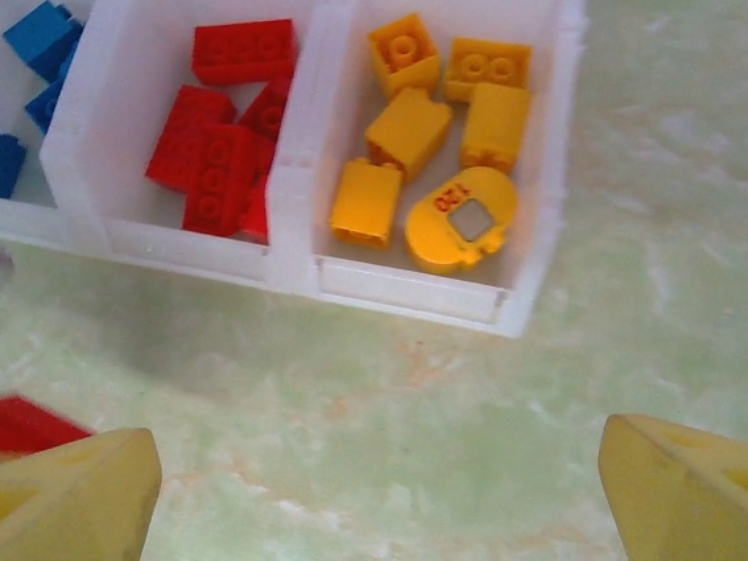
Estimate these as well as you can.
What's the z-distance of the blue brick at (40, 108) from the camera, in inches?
Its depth is about 13.0 inches.
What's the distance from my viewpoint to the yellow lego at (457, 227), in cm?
Somewhere near 27.0 centimeters.
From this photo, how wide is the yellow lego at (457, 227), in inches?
Close to 1.7 inches.
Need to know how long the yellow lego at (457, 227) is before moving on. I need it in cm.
My estimate is 6.5 centimeters.
